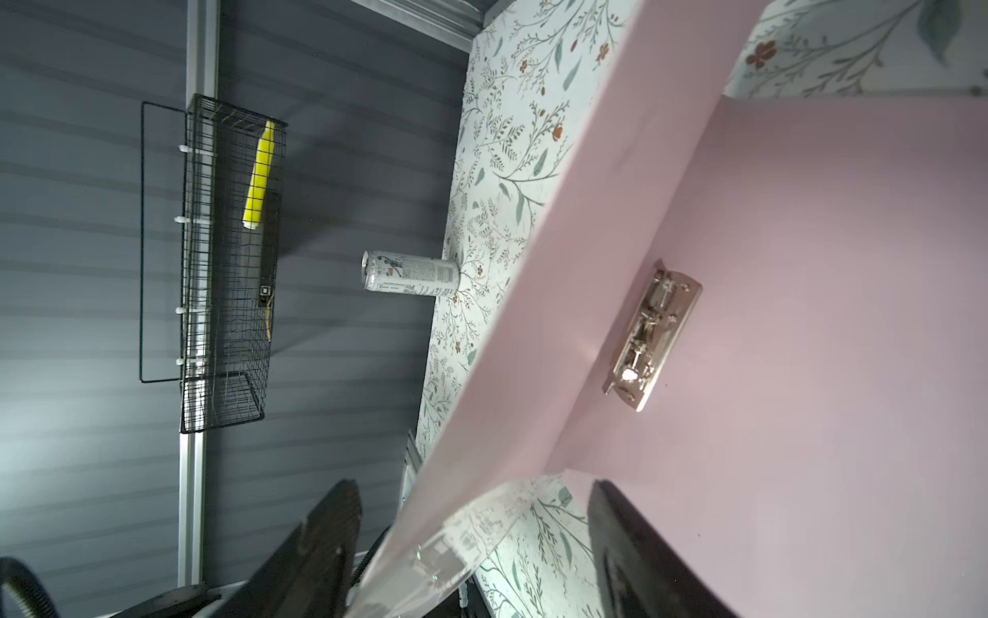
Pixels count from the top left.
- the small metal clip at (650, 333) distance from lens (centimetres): 24.5
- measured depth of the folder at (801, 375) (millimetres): 174
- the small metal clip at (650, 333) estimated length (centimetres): 9.7
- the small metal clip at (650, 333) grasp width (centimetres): 3.4
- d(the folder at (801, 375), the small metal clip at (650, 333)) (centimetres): 8.3
